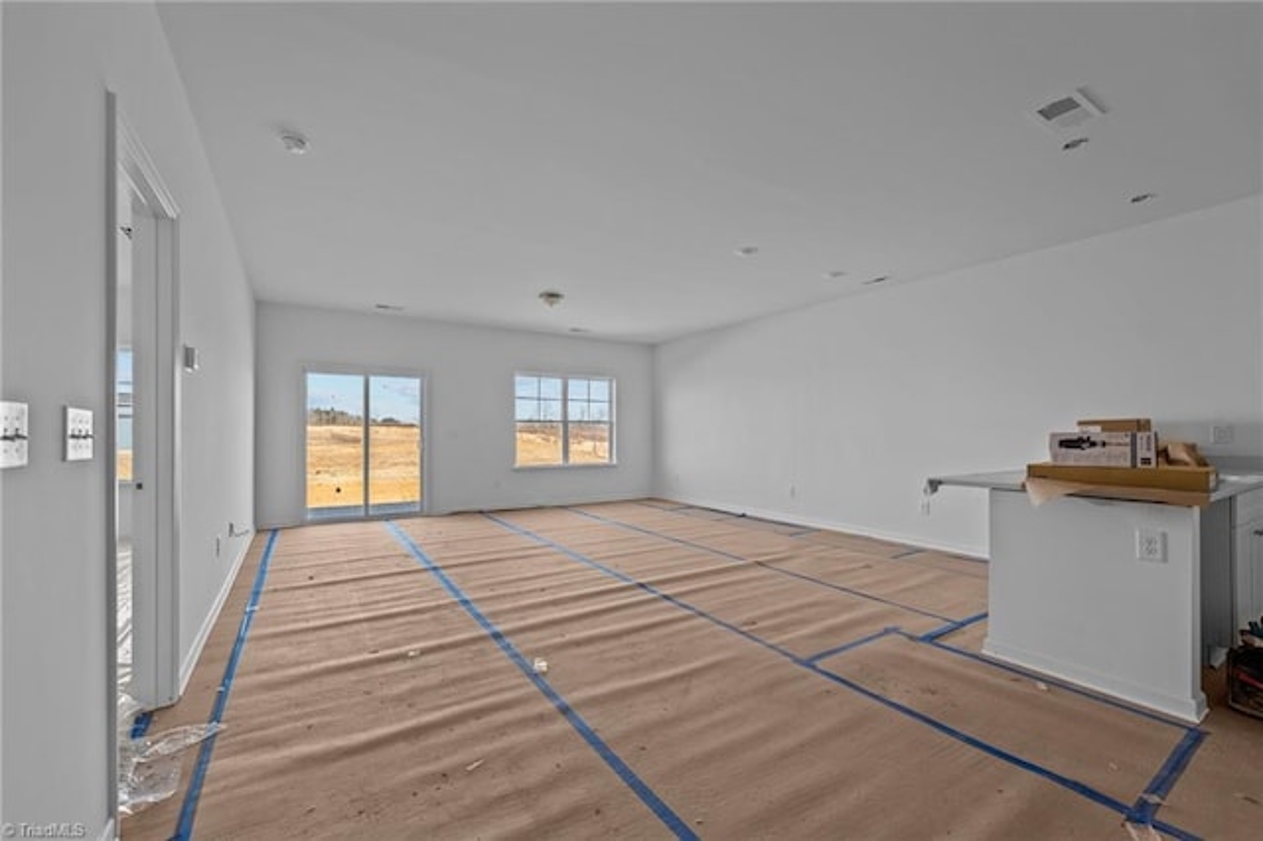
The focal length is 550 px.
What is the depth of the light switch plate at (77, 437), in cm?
136.4
